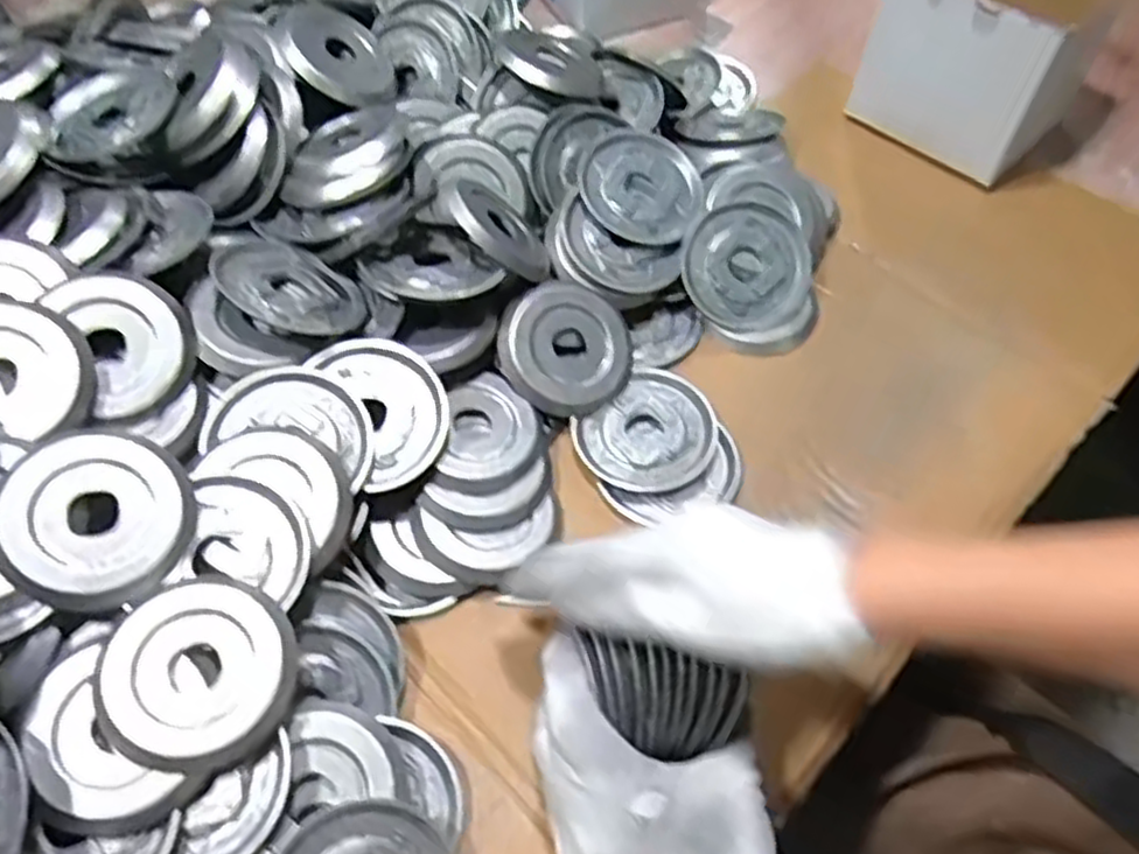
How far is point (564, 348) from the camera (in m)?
0.512
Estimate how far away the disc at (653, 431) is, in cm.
51.2
